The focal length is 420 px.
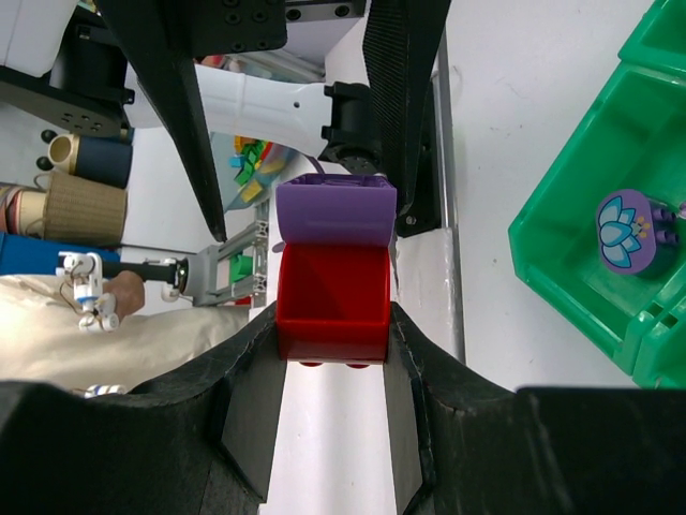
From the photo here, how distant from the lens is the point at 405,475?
0.079 m

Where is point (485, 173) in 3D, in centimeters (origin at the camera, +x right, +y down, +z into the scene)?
(14.6, -9.0, 46.0)

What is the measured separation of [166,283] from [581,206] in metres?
1.045

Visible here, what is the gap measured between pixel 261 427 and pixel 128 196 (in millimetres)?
2314

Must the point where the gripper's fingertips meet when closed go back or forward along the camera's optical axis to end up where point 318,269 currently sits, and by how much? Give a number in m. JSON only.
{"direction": "back", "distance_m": 0.026}

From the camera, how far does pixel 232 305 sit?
1.123 m

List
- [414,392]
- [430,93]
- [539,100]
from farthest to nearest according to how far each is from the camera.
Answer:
[430,93]
[539,100]
[414,392]

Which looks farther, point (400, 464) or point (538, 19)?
point (538, 19)

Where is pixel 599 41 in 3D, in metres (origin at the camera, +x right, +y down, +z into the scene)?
(0.222, -0.191, 0.371)

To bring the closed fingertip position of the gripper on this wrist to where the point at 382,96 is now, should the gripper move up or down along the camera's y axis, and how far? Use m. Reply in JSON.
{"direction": "up", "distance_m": 0.079}

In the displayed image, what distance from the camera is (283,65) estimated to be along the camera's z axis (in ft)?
2.495

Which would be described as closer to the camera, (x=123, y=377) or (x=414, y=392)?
(x=414, y=392)

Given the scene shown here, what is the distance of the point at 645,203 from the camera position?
294mm

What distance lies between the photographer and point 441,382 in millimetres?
77

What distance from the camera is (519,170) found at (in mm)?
424

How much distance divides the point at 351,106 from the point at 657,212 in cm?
29.1

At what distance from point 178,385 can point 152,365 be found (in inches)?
41.95

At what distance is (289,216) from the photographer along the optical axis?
113 millimetres

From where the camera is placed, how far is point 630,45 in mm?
268

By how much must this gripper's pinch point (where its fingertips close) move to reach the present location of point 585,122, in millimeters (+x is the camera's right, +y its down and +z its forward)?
(170, -111, 143)

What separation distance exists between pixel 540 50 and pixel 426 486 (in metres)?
0.466

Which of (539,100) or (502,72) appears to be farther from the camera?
(502,72)

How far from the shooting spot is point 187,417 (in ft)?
0.189

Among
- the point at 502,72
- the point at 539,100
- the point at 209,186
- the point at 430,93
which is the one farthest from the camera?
the point at 430,93

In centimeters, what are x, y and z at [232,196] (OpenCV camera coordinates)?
(-27.7, -13.6, 97.7)

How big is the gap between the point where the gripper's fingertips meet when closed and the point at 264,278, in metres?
0.766

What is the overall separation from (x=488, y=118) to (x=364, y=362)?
41.5 centimetres
